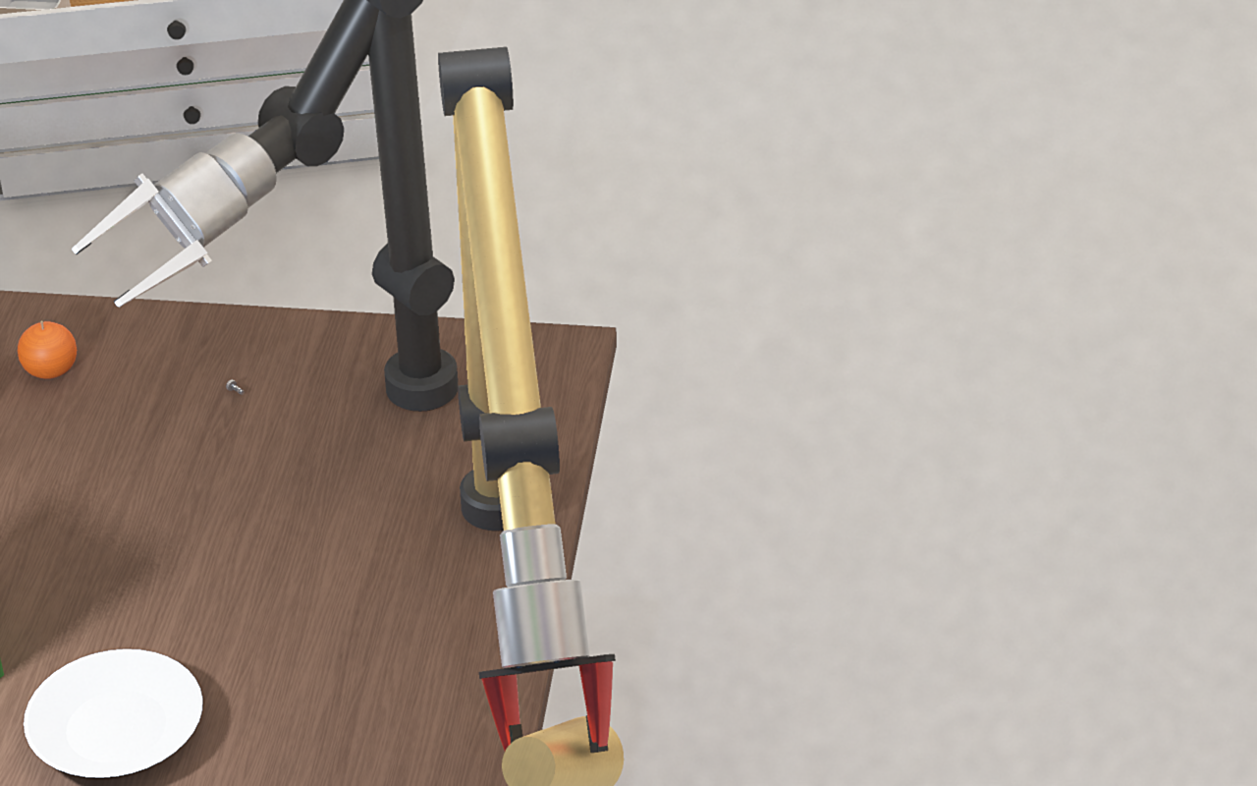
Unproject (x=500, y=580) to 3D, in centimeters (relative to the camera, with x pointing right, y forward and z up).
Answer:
(-12.6, 259.6, -18.5)

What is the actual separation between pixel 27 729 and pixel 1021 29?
8.823ft

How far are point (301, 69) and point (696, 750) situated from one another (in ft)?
4.765

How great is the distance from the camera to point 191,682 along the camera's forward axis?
8.072 ft

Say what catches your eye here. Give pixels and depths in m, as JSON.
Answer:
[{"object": "plate", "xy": [113, 712], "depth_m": 2.457}]

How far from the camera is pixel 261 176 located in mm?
2535

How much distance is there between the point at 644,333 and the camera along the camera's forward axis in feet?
12.943

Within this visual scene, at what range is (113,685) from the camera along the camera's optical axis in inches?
97.67

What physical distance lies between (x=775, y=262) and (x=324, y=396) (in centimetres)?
138.8

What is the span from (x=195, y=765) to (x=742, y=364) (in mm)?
1627

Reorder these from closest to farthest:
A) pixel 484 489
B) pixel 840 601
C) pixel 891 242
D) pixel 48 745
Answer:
1. pixel 48 745
2. pixel 484 489
3. pixel 840 601
4. pixel 891 242

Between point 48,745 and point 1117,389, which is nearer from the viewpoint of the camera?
point 48,745

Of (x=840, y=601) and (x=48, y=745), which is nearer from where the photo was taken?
(x=48, y=745)

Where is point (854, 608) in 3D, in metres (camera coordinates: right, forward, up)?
(0.299, 3.477, -0.285)

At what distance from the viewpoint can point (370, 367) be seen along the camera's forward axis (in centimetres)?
286.2

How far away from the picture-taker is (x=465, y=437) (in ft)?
8.463

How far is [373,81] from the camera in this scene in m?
2.566

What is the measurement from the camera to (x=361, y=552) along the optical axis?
2.630 m
